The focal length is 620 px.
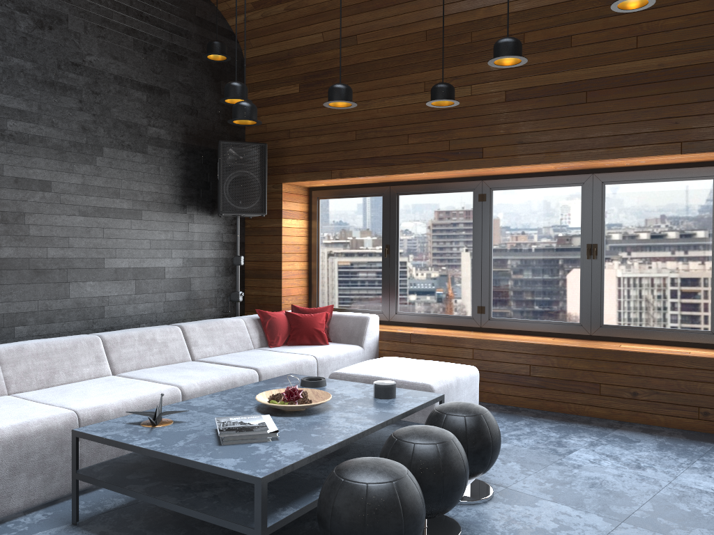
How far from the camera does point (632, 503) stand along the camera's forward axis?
3.08 meters

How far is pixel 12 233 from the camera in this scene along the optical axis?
14.7 feet

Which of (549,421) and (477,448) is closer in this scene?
(477,448)

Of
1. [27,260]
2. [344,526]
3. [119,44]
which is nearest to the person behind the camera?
[344,526]

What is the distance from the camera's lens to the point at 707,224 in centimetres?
471

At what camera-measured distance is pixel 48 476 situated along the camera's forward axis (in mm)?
2969

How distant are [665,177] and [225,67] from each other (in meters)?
4.23

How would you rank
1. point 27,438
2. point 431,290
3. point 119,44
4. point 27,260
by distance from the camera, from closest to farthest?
point 27,438
point 27,260
point 119,44
point 431,290

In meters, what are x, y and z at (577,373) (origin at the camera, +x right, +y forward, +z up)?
(1.70, 4.77, -0.83)

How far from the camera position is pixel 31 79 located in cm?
458

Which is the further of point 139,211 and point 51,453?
point 139,211

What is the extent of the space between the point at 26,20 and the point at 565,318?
15.8 feet

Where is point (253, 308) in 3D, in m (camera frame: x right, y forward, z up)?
(-1.09, 6.51, -0.45)

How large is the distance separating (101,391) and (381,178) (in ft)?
10.7

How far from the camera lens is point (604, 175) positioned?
5.08 m

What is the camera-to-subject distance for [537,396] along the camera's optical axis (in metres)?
4.94

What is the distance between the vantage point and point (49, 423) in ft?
9.78

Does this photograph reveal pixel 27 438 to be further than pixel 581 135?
No

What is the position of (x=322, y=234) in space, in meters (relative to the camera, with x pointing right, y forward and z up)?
(-0.37, 6.61, 0.34)

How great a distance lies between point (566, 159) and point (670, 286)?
129 centimetres

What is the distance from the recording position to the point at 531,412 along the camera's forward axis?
4865 mm

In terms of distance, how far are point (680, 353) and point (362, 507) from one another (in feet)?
10.8

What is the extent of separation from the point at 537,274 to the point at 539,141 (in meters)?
1.18
